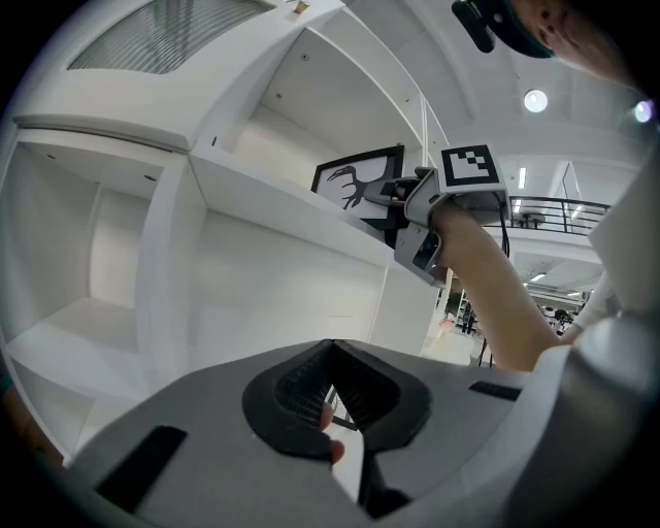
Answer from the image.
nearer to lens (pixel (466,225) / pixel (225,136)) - pixel (466,225)
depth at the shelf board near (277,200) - 17.1 cm
